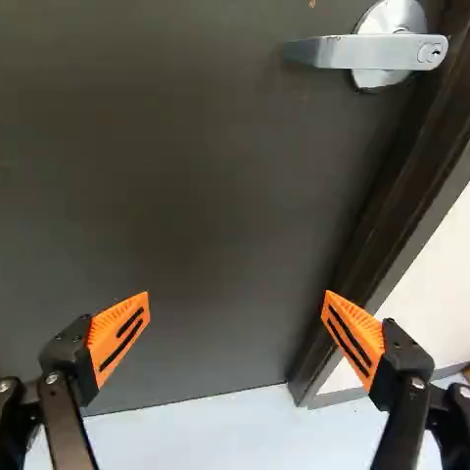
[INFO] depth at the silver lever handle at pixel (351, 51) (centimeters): 19.4
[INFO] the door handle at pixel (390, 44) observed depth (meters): 0.193
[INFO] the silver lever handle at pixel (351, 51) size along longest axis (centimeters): 14.5
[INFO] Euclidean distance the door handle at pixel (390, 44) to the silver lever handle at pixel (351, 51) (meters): 0.035
